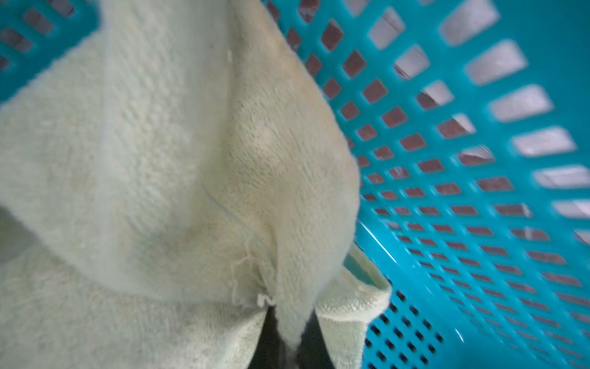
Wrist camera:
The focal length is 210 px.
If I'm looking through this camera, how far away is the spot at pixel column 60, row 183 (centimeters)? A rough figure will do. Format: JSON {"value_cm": 6}
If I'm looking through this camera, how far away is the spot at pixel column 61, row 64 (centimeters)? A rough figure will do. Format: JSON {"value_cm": 6}
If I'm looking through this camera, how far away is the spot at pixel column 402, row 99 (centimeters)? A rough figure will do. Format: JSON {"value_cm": 6}
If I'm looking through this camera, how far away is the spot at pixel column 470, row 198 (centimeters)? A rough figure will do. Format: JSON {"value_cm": 7}
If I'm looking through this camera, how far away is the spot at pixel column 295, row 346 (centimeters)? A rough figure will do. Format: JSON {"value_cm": 7}
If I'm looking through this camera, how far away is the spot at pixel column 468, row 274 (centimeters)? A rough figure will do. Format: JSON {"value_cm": 10}
